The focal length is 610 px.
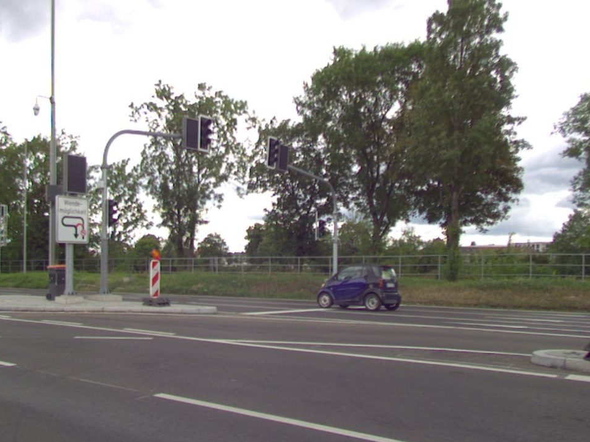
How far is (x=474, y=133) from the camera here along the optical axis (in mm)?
26101

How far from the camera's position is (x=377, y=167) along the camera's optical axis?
3882 cm

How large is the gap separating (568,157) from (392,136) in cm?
856

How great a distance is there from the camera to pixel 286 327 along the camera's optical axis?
13.5 metres

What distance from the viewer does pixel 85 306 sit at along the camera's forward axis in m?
16.9

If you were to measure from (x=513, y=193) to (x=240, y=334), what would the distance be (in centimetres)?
2552

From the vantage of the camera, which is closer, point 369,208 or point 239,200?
point 369,208

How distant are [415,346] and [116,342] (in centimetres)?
502

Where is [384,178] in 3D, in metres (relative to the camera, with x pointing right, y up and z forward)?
(5.37, 2.51, 38.31)

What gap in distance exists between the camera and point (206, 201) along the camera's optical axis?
48718 millimetres

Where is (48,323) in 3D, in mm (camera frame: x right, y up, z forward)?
(-5624, -2273, 13377)

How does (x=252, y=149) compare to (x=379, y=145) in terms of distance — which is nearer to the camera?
(x=379, y=145)

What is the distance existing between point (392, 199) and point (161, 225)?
60.7 ft

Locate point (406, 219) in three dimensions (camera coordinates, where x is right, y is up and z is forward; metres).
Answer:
(6.96, 0.10, 39.85)

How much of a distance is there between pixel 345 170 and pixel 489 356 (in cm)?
3651

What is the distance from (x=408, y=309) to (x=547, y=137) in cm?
1580

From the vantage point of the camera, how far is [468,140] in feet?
91.3

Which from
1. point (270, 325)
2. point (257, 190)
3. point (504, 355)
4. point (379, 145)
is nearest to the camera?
point (504, 355)

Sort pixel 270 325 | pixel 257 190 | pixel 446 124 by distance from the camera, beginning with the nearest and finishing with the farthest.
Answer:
1. pixel 270 325
2. pixel 446 124
3. pixel 257 190

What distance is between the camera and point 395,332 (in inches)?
495

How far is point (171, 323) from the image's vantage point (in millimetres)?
13731

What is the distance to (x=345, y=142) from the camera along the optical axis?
33964mm

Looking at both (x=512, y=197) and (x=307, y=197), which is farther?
(x=307, y=197)
